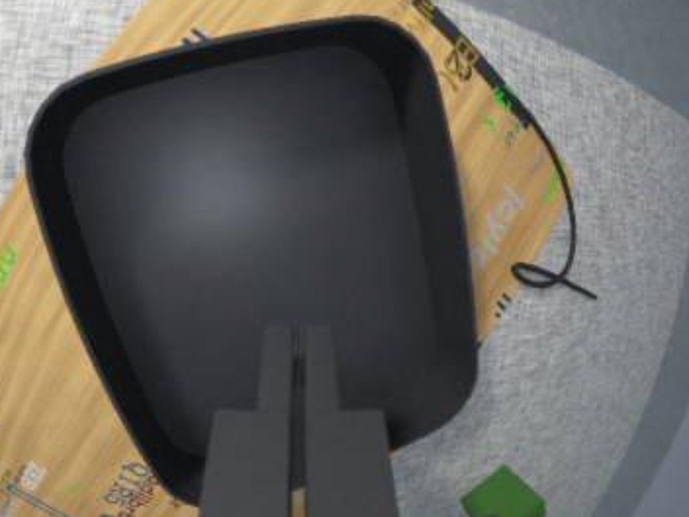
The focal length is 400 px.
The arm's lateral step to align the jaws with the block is 17.8 centimeters to the right.
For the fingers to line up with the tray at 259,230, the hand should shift 2.0 centimeters to the left.
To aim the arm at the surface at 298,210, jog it 0.0 centimeters to the left and 0.7 centimeters up.
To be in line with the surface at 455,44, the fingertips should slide 9.7 centimeters to the right.
